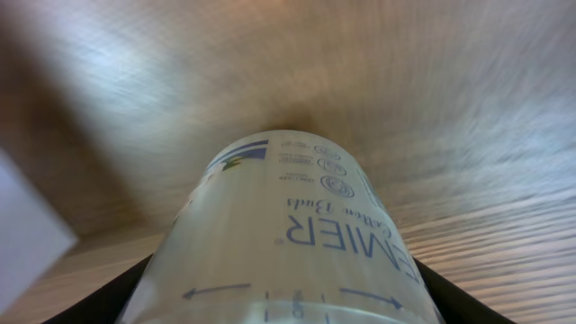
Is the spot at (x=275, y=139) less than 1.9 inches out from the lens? No.
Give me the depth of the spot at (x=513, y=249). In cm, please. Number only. 15.6
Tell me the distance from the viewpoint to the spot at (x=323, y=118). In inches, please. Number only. 5.2
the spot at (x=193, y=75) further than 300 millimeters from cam No.
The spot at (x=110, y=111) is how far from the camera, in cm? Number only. 13.9
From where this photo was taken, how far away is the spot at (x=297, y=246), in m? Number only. 0.058
